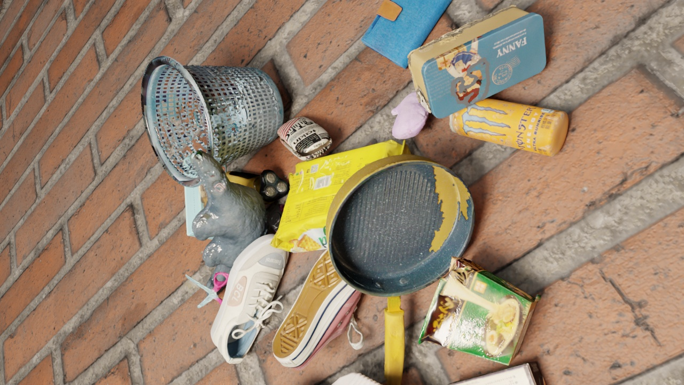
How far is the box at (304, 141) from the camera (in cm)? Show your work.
Endpoints: (288, 121), (322, 155)
Actual size ≈ 8.5 cm
Size in the image = √((322 - 288)² + (155 - 121)²) = 48 px
Focal length ≈ 490 px
Distance from the camera = focal length · actual size / size in the image = 490 · 8.5 / 48 = 86.8 cm
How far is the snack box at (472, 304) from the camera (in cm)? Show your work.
Endpoints: (433, 297), (525, 334)
Actual size ≈ 12.3 cm
Size in the image = √((525 - 433)² + (334 - 297)²) = 99 px
Distance from the camera = focal length · actual size / size in the image = 490 · 12.3 / 99 = 60.9 cm
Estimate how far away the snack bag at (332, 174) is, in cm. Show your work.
Endpoints: (389, 140), (289, 251)
Actual size ≈ 23.6 cm
Size in the image = √((389 - 289)² + (251 - 140)²) = 149 px
Distance from the camera = focal length · actual size / size in the image = 490 · 23.6 / 149 = 77.6 cm
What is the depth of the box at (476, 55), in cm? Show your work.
Endpoints: (414, 89), (544, 28)
Actual size ≈ 19.0 cm
Size in the image = √((544 - 414)² + (89 - 28)²) = 144 px
Distance from the camera = focal length · actual size / size in the image = 490 · 19.0 / 144 = 64.7 cm
